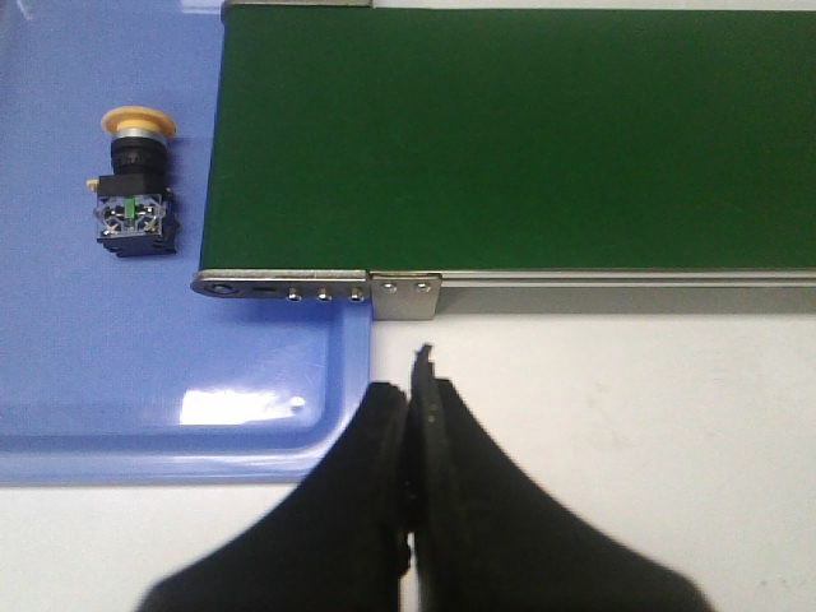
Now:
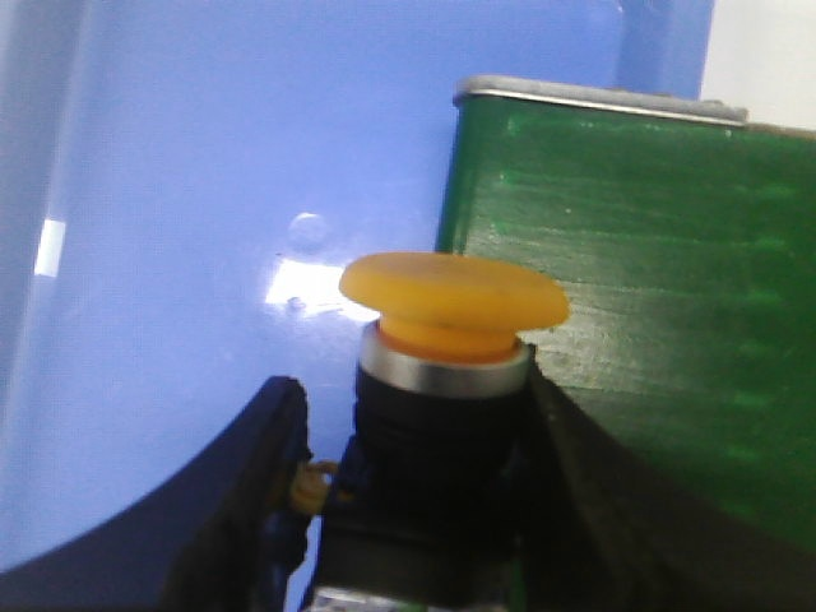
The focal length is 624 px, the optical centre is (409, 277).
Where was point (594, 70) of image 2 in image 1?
hidden
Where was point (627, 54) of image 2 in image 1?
hidden
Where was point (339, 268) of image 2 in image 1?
hidden
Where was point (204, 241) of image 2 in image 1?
[81, 155]
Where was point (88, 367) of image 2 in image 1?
out of view
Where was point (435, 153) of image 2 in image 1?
hidden
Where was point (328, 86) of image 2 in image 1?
[162, 59]
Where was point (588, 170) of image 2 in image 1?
[295, 33]
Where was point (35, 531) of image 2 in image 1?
out of view
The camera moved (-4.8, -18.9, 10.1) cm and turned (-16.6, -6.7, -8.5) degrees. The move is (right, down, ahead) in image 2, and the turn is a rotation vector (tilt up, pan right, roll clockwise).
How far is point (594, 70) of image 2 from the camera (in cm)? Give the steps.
In image 1: hidden, so can't triangulate
Depth by eye ≈ 24.6 cm
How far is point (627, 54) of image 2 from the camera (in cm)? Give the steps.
In image 1: hidden, so can't triangulate
Depth by eye ≈ 24.1 cm
